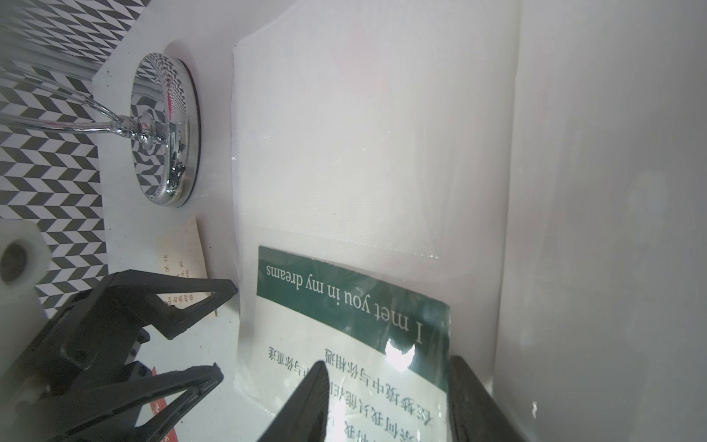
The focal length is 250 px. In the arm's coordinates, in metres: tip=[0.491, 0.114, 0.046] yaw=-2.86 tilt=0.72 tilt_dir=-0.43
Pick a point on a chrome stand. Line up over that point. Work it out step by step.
Chrome stand: at (160, 126)
Going straight down, the gripper lands at: (408, 337)
Error right in the image ~ -0.285 m
Error up in the image ~ 0.149 m
Image right, in the arm's axes = (cos(yaw), sin(yaw)) = (cos(-2.86), sin(-2.86)) = (-0.961, -0.278)
Image up, in the arm's axes = (-sin(yaw), cos(yaw)) = (0.278, -0.961)
Move = error right * image right + error up * image up = -0.285 * (-0.961, -0.278) + 0.149 * (0.278, -0.961) = (0.315, -0.064) m
New position = tip + move = (0.491, 0.114) + (0.315, -0.064) = (0.806, 0.050) m
Length of the move = sqrt(0.315**2 + (-0.064)**2) = 0.321 m
Lined up to begin with (within 0.02 m)? 0.321 >= 0.02, so no
